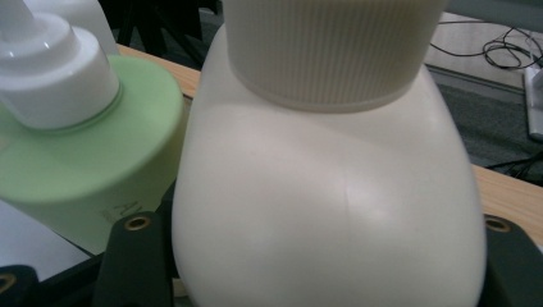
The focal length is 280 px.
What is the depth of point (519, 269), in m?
0.063
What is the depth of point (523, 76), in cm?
136.2
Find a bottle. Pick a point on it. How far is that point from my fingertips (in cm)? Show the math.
Where the fingertips would meet: pixel (292, 169), depth ≈ 11.2 cm
Bottle: pixel (92, 117), depth ≈ 9.9 cm
Forward = object depth - fingertip depth = 9.9 - 11.2 = -1.3 cm
Right of the fingertips ≈ -7.3 cm
Down from the fingertips ≈ -2.0 cm
Straight-line distance = sqrt(forward^2 + right^2 + down^2) = sqrt((-1.3)^2 + (-7.3)^2 + (-2.0)^2) = 7.7 cm
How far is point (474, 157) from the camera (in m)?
1.093
